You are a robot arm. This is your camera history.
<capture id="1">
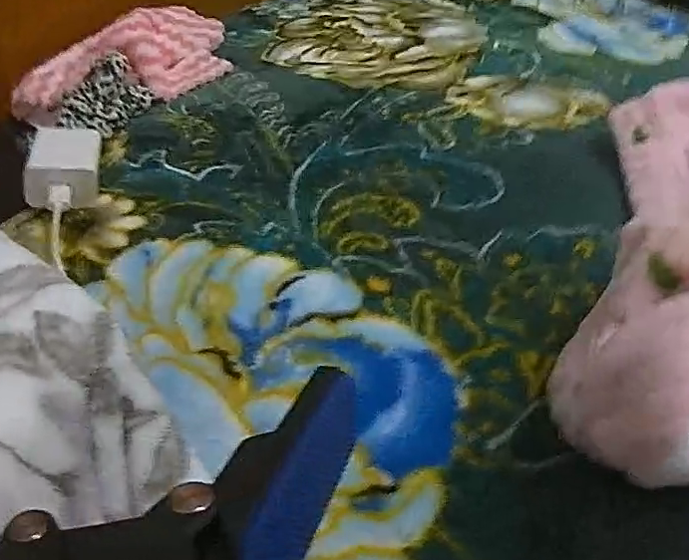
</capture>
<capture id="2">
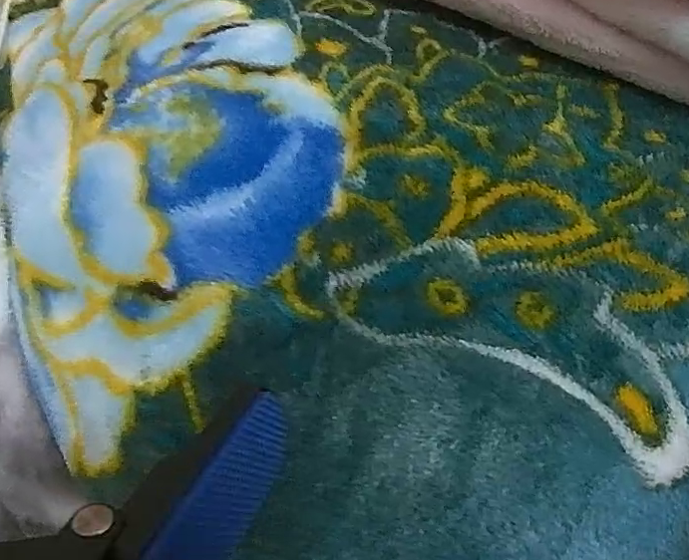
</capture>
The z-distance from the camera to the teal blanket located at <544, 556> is 11.1cm.
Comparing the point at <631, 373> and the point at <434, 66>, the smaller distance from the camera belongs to the point at <631, 373>.
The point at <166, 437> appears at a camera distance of 14.0cm.
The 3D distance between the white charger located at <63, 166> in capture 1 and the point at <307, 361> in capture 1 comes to 20.7cm.
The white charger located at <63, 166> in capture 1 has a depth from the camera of 35.4cm.
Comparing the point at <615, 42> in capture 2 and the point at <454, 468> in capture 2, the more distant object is the point at <615, 42> in capture 2.
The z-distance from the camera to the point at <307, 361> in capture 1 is 27.4cm.
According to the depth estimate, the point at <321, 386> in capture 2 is 14.1cm from the camera.
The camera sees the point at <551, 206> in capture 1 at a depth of 34.4cm.
